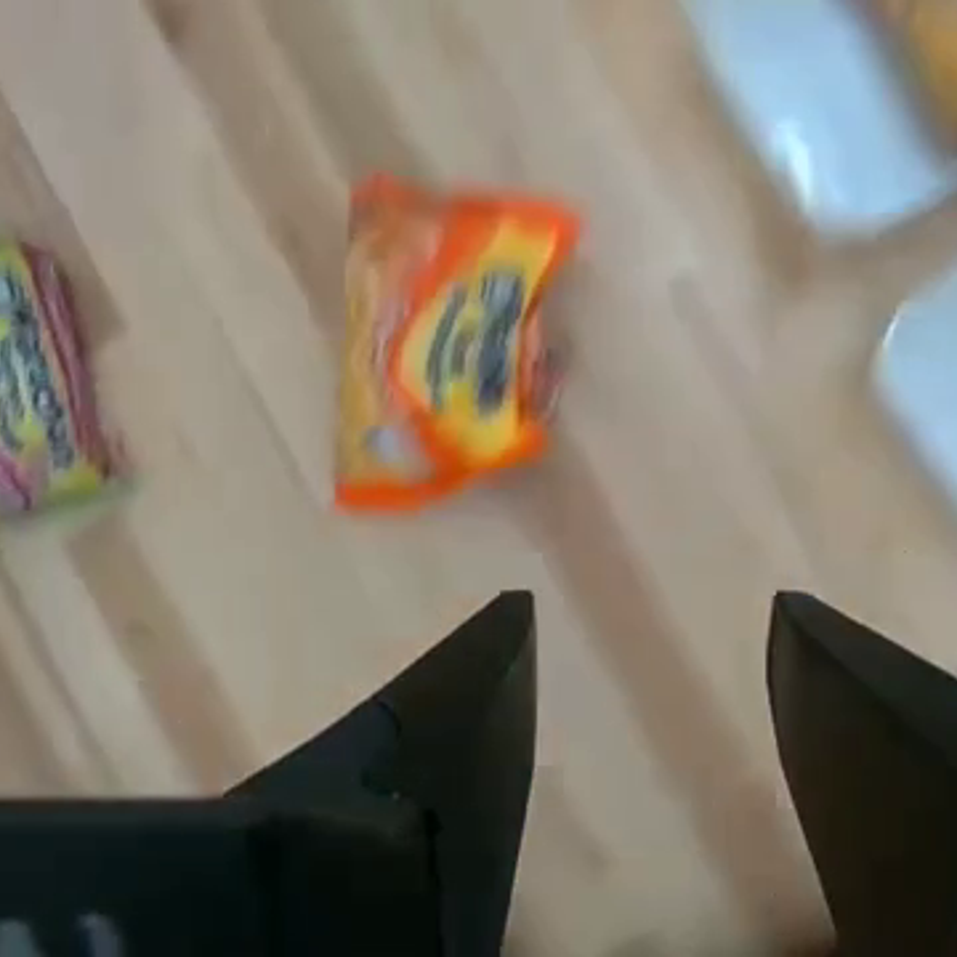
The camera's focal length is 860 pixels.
1. How wide is the orange Maruchan packet near (x=447, y=373), for grasping purposes? Answer in a sentence.
It measures about 0.092 m.
2. What's the physical length of the orange Maruchan packet near (x=447, y=373)? Answer in a sentence.
I'd guess 0.135 m.
3. How far from the camera would you say the orange Maruchan packet near (x=447, y=373) is? Answer in a sentence.
The depth is 0.364 m.
